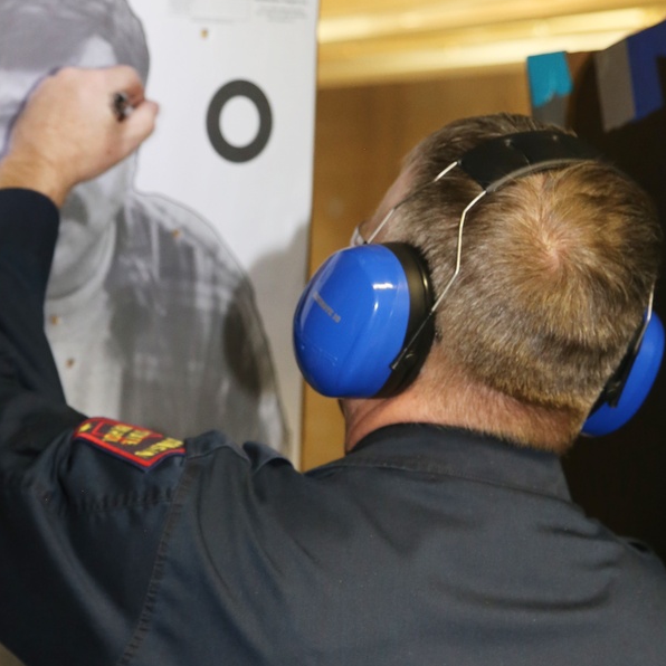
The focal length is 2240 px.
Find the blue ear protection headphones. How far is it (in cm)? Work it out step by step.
Position in the image: (403, 303)
Opposite edges: (293, 323), (652, 296)
Size in the image = √((652 - 293)² + (323 - 296)²) = 360 px
Physical size ≈ 20.4 cm
Depth = focal length × physical size / size in the image = 2240 × 20.4 / 360 = 126.9 cm
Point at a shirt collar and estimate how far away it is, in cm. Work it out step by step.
Position in the image: (462, 457)
Opposite edges: (360, 440), (562, 475)
Size in the image = √((562 - 360)² + (475 - 440)²) = 205 px
Physical size ≈ 11.7 cm
Depth = focal length × physical size / size in the image = 2240 × 11.7 / 205 = 127.8 cm
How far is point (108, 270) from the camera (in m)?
1.619
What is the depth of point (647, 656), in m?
1.256
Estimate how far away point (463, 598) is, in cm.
122.6
